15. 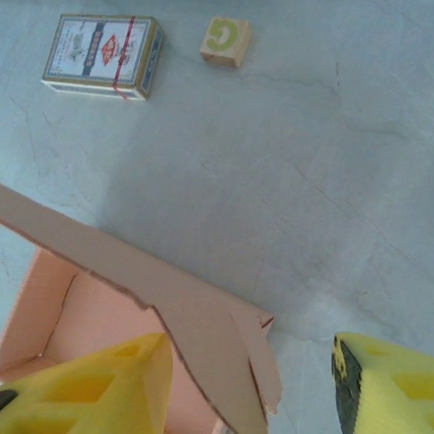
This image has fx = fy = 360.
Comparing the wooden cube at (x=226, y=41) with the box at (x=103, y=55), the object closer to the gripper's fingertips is the wooden cube.
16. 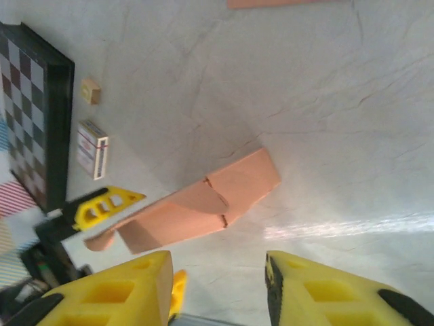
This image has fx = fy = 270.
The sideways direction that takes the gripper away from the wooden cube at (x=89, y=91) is right.
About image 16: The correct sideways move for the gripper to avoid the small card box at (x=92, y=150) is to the right.
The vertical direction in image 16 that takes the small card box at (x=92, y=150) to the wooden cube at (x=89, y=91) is up.
